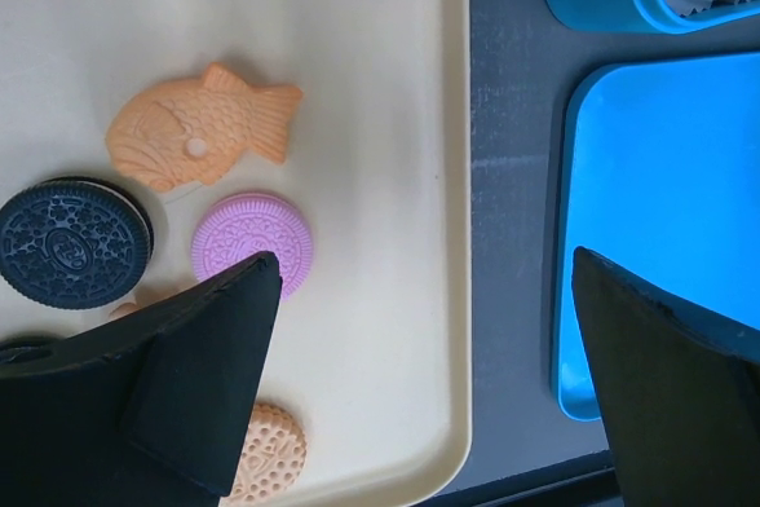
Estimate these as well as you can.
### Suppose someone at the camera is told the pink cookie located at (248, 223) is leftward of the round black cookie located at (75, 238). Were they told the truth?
No.

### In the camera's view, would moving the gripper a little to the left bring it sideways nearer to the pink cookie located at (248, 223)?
Yes.

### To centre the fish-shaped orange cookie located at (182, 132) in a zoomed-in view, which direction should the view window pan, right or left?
Left.

